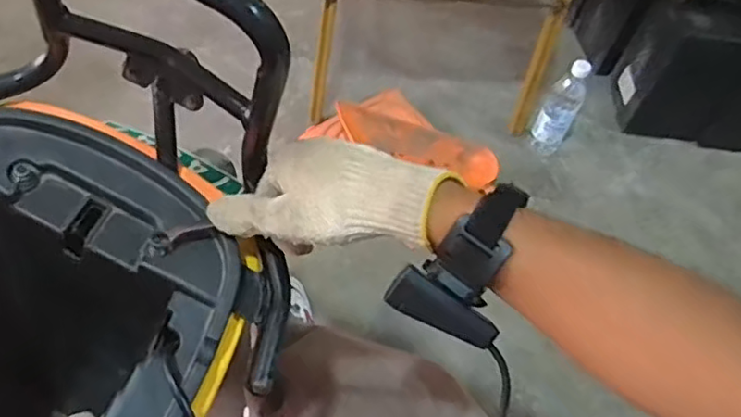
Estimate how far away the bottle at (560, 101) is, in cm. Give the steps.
Edge pixels: (585, 59), (539, 153)
Real size ≈ 21.6 cm
Size in pixels = √((585 − 539)² + (153 − 59)²) = 105 px
Focal length ≈ 630 px
Distance from the camera = focal length × real size / size in pixels = 630 × 21.6 / 105 = 129.6 cm
